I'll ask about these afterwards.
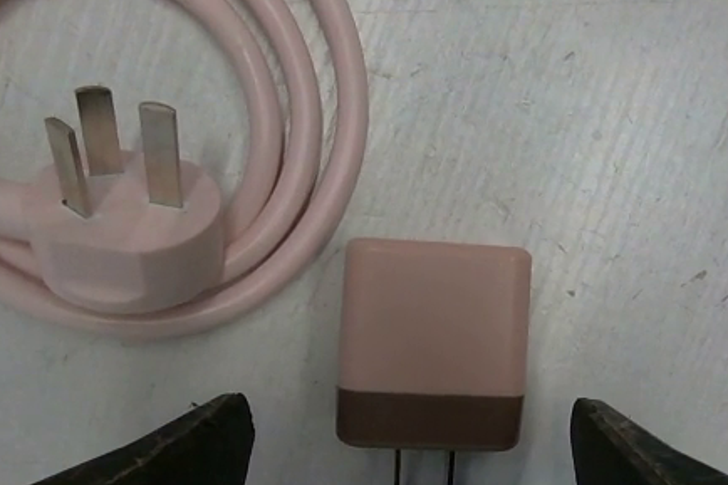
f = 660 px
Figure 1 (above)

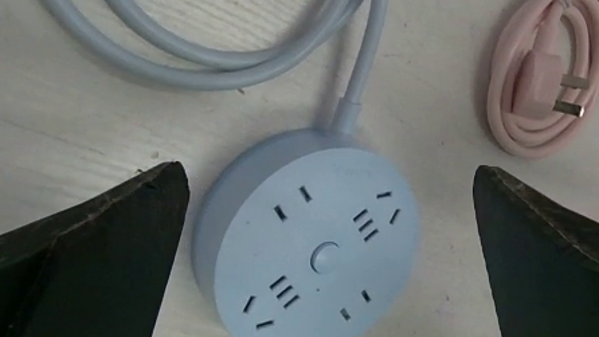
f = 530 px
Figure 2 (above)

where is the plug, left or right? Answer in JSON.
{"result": "right"}
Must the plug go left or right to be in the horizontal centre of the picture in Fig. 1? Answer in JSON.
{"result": "right"}
